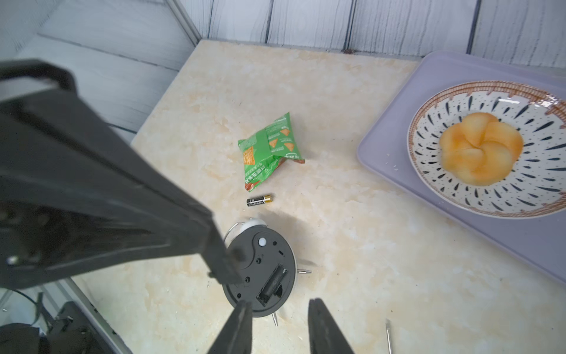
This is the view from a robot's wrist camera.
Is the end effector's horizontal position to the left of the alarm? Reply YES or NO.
NO
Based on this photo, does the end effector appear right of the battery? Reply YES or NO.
YES
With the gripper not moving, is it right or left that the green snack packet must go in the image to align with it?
right
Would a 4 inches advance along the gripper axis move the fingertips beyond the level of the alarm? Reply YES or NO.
NO
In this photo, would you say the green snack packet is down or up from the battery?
up
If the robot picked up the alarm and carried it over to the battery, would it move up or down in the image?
up
